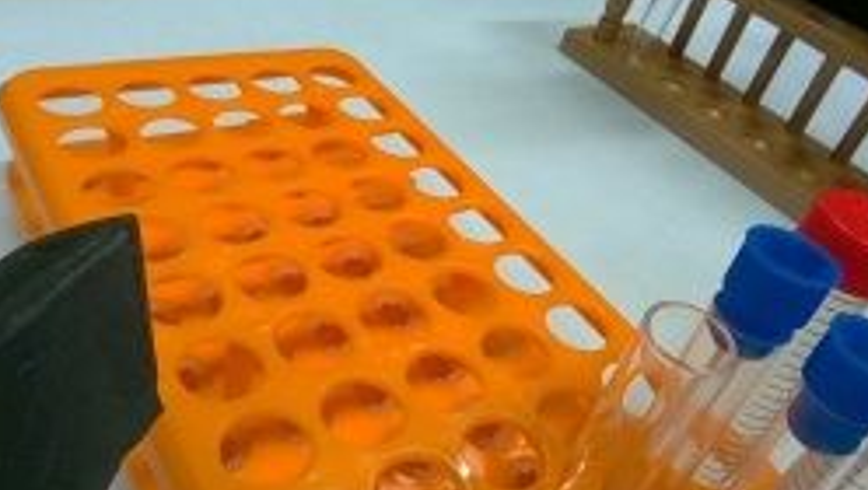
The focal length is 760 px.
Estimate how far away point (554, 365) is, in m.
0.189
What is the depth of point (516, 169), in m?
0.353
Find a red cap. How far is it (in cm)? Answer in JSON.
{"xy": [855, 225], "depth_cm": 13.4}
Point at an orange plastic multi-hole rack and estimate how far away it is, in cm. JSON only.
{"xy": [386, 337], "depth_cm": 18.2}
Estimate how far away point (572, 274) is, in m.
0.221
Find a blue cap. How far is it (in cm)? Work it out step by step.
Location: (782, 274)
Endpoints: (733, 259), (804, 321)
Size in pixels = sqrt((804 - 733)**2 + (321 - 259)**2) = 94 px
Real size ~ 1.5 cm
Depth = focal length * real size / size in pixels = 760 * 1.5 / 94 = 12.1 cm
